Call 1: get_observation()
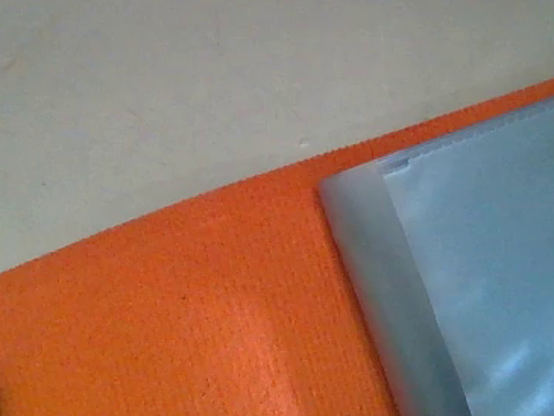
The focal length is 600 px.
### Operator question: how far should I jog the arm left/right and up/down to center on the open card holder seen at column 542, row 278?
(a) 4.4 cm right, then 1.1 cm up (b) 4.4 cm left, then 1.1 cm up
a

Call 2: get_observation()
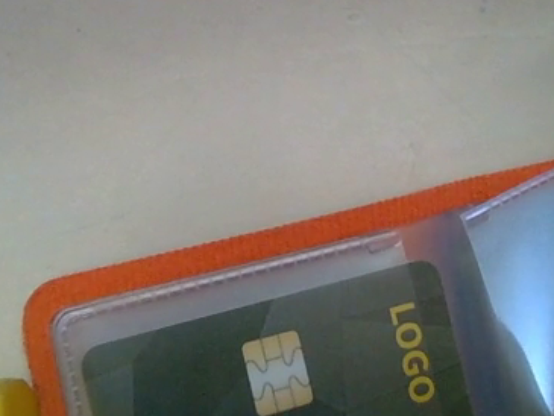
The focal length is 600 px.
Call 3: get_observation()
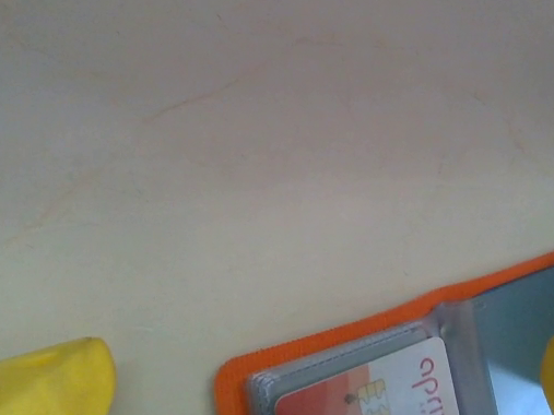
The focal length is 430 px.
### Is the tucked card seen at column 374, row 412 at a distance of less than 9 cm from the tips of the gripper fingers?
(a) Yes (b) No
a

